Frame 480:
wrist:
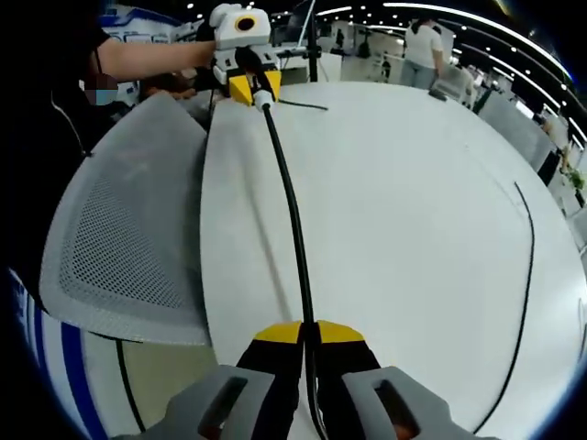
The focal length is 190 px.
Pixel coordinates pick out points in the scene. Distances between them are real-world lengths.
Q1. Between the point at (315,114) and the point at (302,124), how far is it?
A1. Around 6.4cm

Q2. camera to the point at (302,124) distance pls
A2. Around 35.3cm

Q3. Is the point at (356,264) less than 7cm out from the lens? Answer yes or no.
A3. No

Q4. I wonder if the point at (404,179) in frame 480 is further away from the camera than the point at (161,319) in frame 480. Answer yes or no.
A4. Yes

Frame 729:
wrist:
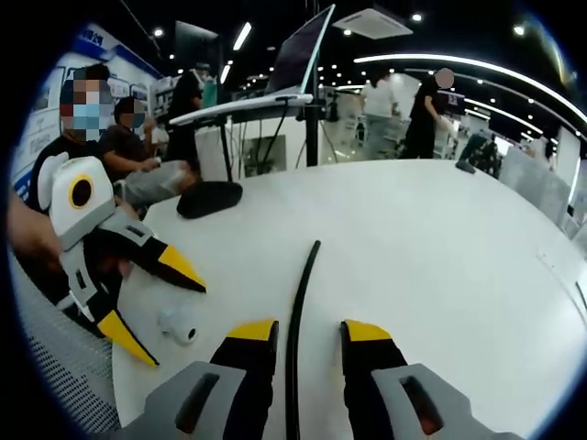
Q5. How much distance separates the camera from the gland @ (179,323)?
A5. Around 11.3cm

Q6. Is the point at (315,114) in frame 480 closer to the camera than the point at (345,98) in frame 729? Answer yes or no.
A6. Yes

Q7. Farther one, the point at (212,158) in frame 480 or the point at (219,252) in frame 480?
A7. The point at (212,158) in frame 480

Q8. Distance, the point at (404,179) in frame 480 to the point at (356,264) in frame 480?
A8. Around 16.0cm

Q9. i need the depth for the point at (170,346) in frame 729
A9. Around 9.8cm

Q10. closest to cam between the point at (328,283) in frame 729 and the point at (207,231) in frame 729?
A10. The point at (328,283) in frame 729

